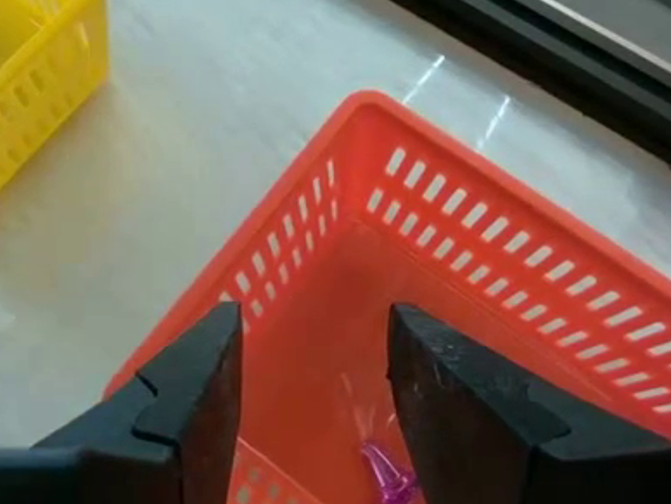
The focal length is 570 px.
I'm aiming for the orange basket at (498,179): left or right from here? Return JSON. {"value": "right"}
How far does the hand need to go straight ahead to be even with the orange basket at (498,179) (centimeters)? Return JSON. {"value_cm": 4.9}
Relative to the claw's center line in the wrist camera, how far up or down is the orange basket at (498,179) (centimeters)? Return JSON. Positive means up. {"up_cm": 1.9}
